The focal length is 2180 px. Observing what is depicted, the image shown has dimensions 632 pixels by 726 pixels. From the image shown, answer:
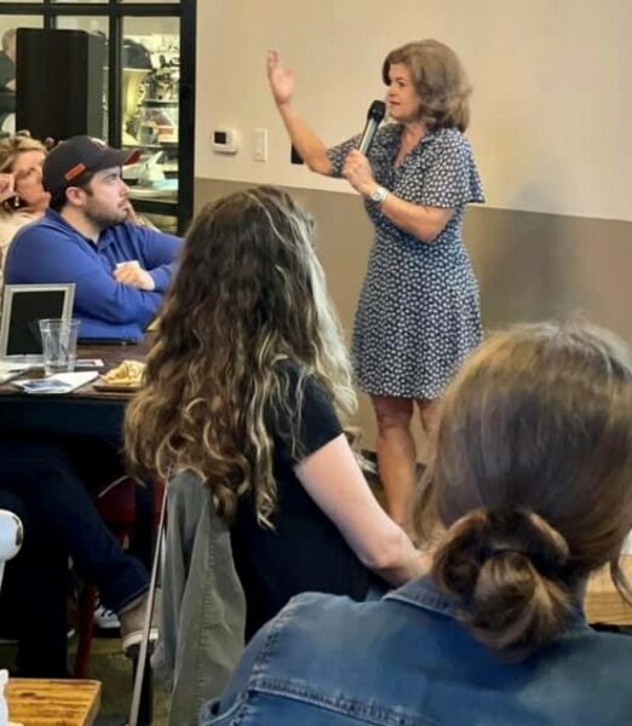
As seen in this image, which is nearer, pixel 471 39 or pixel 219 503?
pixel 219 503

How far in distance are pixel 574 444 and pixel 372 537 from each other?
1.66m

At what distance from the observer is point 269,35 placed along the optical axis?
28.1 ft

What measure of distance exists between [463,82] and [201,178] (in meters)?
3.12

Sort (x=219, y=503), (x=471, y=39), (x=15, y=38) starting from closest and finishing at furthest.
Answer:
(x=219, y=503), (x=471, y=39), (x=15, y=38)

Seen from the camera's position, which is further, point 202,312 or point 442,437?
point 202,312

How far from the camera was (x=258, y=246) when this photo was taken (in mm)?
3439

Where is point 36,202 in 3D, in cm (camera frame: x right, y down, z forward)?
(-93, -54, 731)

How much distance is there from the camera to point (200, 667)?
3.26 metres

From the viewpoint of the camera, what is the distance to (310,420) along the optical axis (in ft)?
10.8

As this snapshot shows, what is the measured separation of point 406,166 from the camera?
628 centimetres

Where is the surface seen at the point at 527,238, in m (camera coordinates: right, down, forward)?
(0.69, -0.40, 7.09)

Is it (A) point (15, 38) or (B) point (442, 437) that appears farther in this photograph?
(A) point (15, 38)

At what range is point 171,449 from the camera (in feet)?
10.9

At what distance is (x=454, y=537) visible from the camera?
1741 mm

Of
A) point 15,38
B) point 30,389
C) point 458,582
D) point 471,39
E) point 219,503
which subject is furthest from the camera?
point 15,38

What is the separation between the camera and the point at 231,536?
3.35m

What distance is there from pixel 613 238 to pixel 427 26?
131 centimetres

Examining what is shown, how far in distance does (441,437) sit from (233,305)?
1.58m

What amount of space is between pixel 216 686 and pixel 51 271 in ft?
7.11

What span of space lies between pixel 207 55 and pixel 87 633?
465cm

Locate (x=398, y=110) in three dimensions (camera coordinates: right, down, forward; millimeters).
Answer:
(238, -725, 6278)

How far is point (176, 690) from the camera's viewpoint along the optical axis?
328cm
